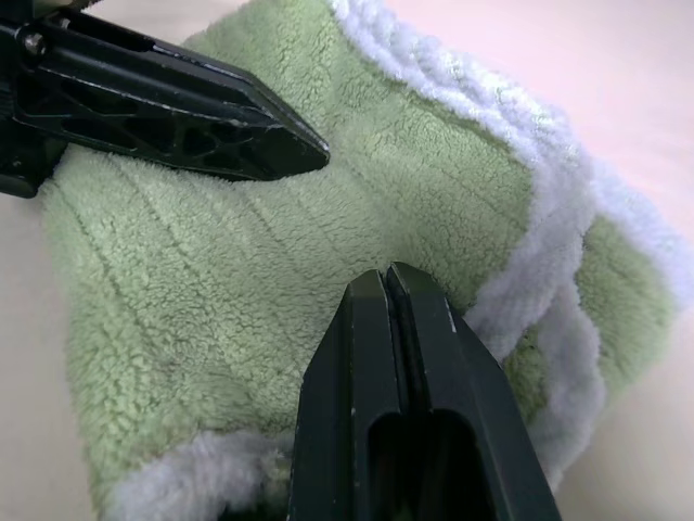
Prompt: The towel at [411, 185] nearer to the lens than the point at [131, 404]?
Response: No

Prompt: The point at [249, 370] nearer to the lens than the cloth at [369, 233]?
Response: Yes

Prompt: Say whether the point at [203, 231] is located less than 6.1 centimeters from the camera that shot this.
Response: No

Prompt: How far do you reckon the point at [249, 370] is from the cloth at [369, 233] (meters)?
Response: 0.042 meters

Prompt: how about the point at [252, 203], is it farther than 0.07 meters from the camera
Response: Yes

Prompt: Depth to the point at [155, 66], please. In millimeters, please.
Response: 100 millimeters

